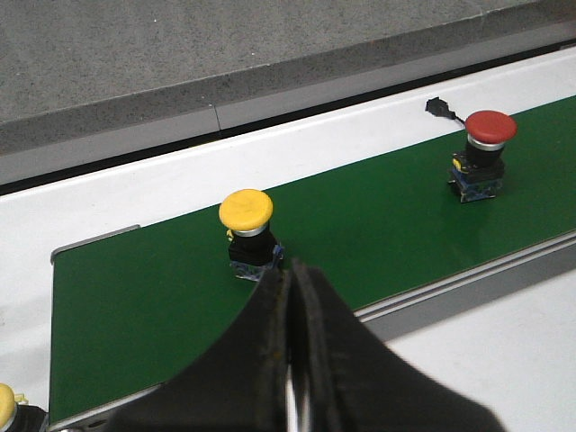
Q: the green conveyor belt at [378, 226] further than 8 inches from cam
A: yes
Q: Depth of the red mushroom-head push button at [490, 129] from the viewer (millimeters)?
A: about 345 millimeters
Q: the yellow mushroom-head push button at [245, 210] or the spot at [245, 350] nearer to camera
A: the spot at [245, 350]
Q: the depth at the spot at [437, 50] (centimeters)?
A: about 59.5 centimeters
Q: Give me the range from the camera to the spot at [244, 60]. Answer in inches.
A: about 21.2 inches
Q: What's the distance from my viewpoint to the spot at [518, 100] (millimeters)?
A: about 600 millimeters
